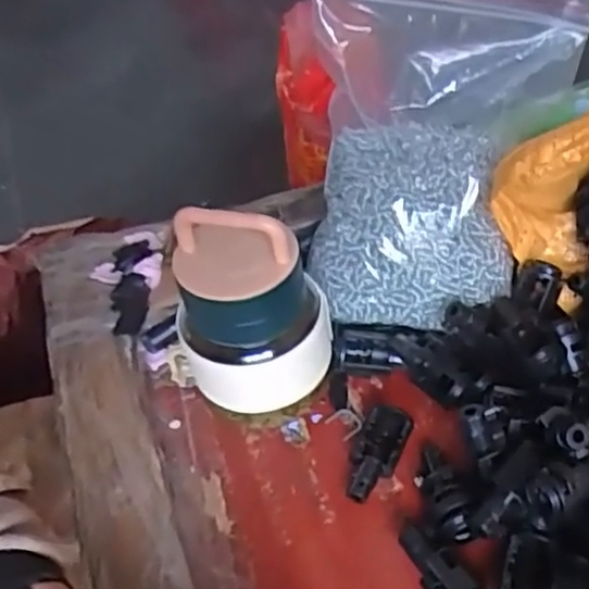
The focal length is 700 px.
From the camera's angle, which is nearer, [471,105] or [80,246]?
[471,105]

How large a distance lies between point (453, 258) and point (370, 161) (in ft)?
0.255

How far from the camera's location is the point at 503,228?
387mm

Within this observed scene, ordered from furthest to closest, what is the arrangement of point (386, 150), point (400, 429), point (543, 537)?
point (386, 150) → point (400, 429) → point (543, 537)

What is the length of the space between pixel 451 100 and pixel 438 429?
0.196 metres

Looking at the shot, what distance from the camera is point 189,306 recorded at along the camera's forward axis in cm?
36.7

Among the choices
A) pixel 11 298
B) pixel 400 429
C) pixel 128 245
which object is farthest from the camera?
pixel 11 298

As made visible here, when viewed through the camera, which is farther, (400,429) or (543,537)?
(400,429)

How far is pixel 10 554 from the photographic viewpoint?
0.296m

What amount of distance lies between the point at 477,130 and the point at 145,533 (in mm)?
290

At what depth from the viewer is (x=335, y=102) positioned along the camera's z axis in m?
0.435

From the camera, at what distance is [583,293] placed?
0.399 m

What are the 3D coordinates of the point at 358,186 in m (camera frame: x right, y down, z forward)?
(0.038, -0.062, 0.402)

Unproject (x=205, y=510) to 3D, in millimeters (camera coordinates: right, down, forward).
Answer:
(-45, 115, 386)

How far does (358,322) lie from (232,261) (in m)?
0.105

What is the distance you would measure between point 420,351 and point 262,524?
0.415 ft

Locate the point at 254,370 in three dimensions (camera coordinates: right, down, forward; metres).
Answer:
(-0.019, 0.039, 0.373)

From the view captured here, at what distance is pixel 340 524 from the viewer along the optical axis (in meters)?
0.371

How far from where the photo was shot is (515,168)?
1.133ft

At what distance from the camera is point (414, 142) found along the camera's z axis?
1.351 feet

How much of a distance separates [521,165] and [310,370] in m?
0.157

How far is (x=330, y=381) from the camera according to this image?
42.0 centimetres

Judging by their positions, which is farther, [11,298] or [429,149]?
[11,298]
